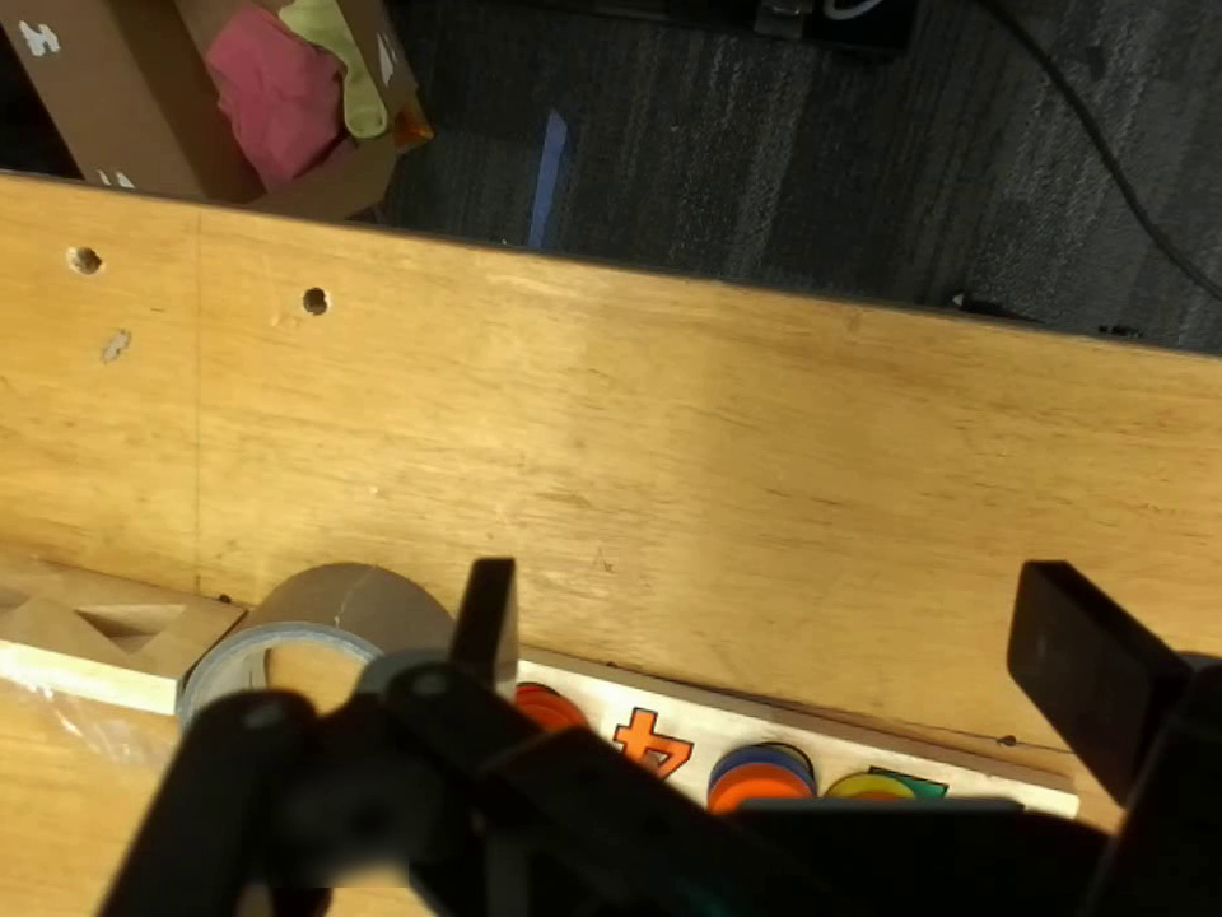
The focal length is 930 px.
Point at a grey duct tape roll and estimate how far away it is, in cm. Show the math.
Position in the image: (353, 609)
Edge pixels: (198, 661), (433, 598)
Apparent size = sqrt((433 - 198)^2 + (661 - 598)^2) = 243 px
True size ≈ 7.9 cm
Distance = focal length * true size / apparent size = 930 * 7.9 / 243 = 30.2 cm
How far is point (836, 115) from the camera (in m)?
1.11
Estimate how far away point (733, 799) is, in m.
0.31
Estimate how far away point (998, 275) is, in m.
1.15
